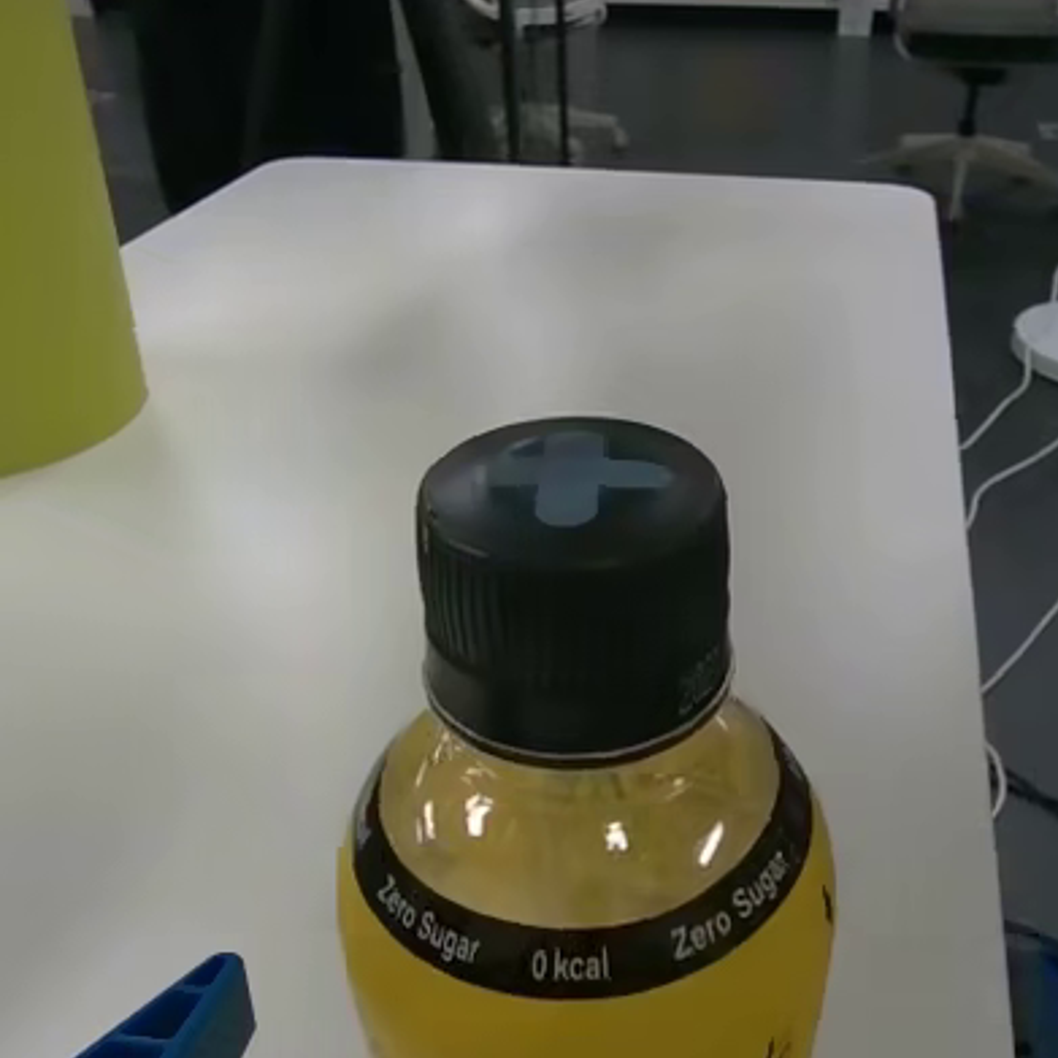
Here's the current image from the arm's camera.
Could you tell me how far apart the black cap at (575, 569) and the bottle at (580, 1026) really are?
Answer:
48 mm
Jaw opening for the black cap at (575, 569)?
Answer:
29 mm
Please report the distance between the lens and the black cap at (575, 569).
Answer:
91 mm
